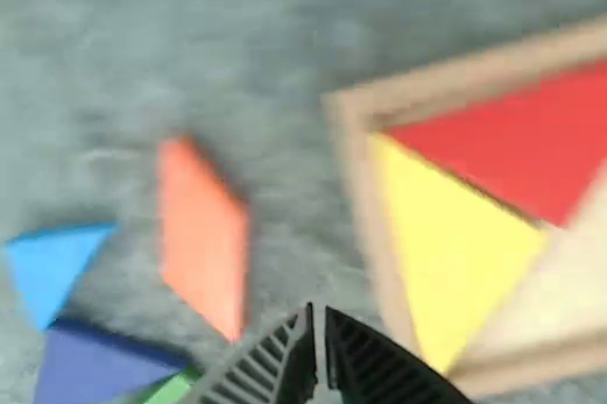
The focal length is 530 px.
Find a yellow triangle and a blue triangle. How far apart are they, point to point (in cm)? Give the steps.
Yellow triangle: at (464, 250), depth: about 16.9 cm
Blue triangle: at (94, 364), depth: about 18.6 cm
Gap in the image plane: about 13.2 cm
Depth gap = 18.6 - 16.9 = 1.7 cm
Distance = sqrt(gap in the image plane^2 + depth gap^2) = sqrt(13.2^2 + 1.7^2) = 13.3 cm
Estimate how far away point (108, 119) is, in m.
0.172
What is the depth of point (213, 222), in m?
0.163
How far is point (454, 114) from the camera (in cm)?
15.3
